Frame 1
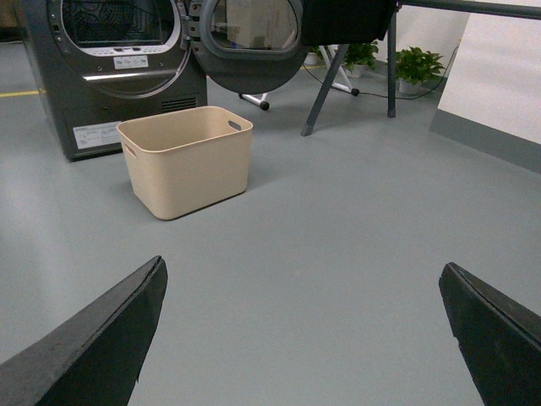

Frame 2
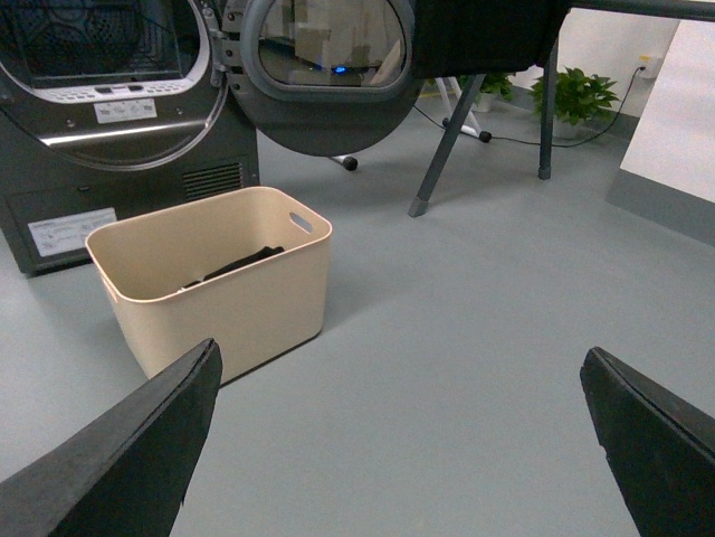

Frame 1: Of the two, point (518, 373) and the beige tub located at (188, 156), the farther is the beige tub located at (188, 156).
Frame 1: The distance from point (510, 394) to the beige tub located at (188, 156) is 967 mm.
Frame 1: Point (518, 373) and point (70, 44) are 1397 mm apart.
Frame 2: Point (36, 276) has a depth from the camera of 1028 mm.
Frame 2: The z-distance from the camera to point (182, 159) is 1089 mm.
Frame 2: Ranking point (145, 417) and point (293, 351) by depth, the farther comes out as point (293, 351).
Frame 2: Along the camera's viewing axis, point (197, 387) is 86 mm out.
